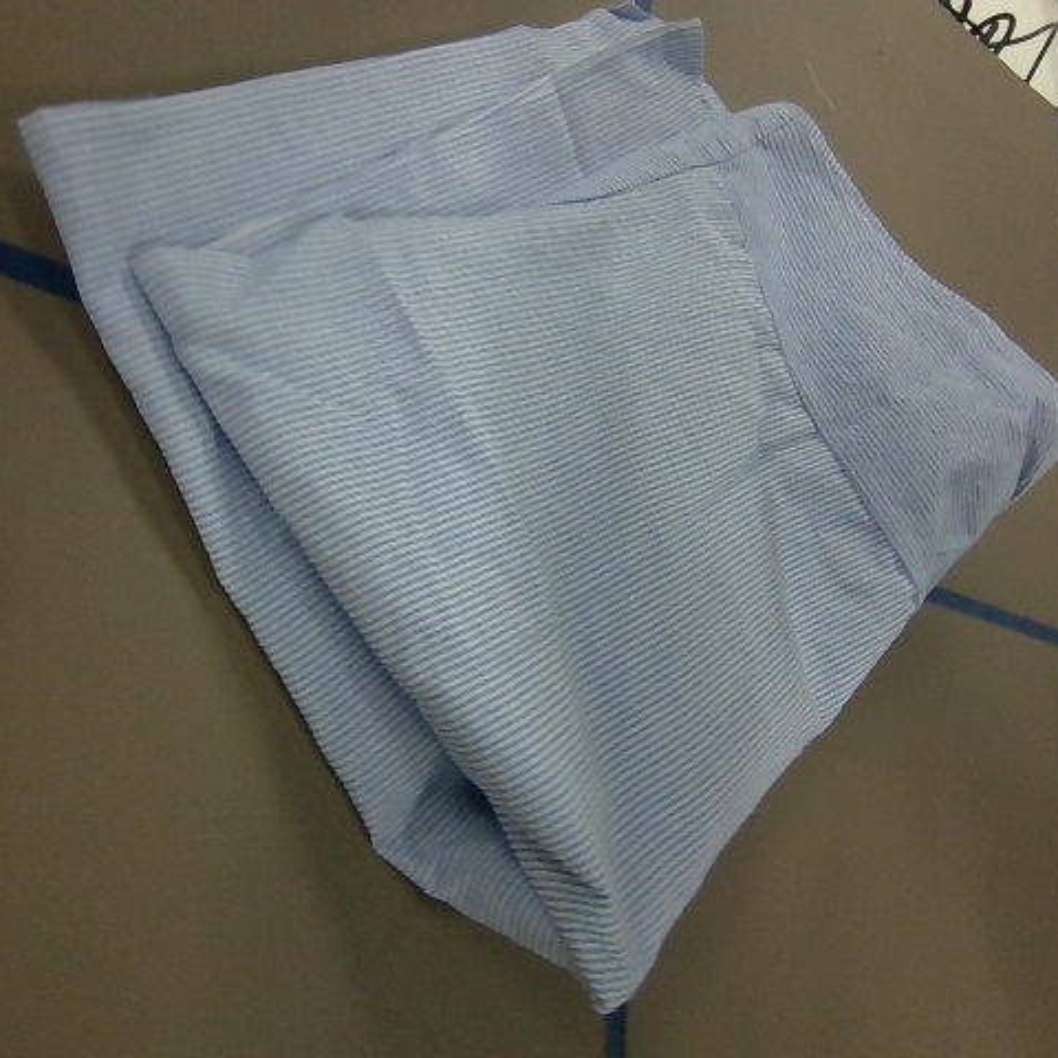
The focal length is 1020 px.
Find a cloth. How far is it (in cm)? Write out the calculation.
Position in the image: (580, 439)
Edge pixels: (214, 90), (826, 726)
Size in the image = sqrt((826 - 214)^2 + (726 - 90)^2) = 883 px
Real size: about 32.1 cm
Distance = focal length * real size / size in the image = 1020 * 32.1 / 883 = 37.1 cm
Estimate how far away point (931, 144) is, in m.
0.607
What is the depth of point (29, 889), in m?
0.253
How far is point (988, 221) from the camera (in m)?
0.630
